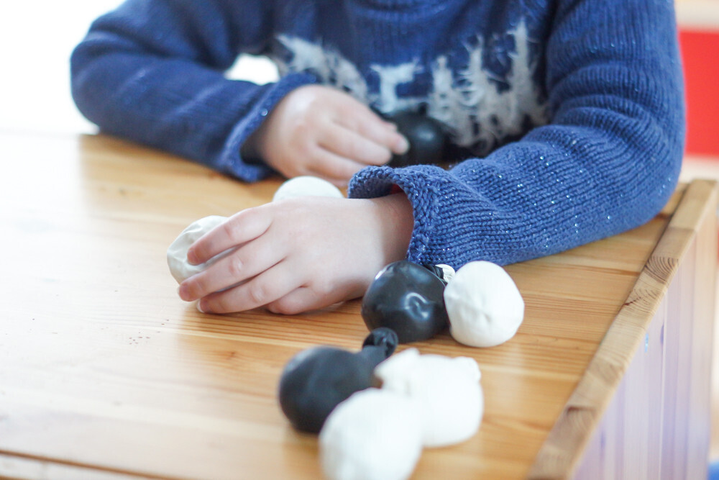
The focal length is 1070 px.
Seen from the camera, the black clay ball seen at x=329, y=378 lies at a depth of 46.9cm.
Taking depth into account, the lump of white clay seen at x=438, y=393 and the black clay ball seen at x=329, y=378 are 4.8cm apart.
Along the camera's viewing axis, the lump of white clay seen at x=438, y=393 is 46.3cm out.
Between point x=473, y=301 and point x=508, y=257, the greater distance from the camera belongs to point x=508, y=257.
The photo places point x=518, y=370 at a depth of 51.0cm.
As the crow flies, point x=473, y=301 to point x=121, y=322 is 18.2cm.
The camera sees point x=121, y=322 at a depth of 55.1cm.
